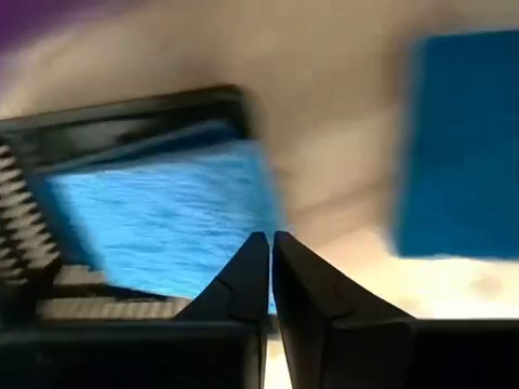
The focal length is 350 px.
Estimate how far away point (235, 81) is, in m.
0.163
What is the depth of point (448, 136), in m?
0.149
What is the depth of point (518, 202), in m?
0.158
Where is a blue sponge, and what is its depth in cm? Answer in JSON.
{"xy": [494, 77], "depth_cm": 13.6}
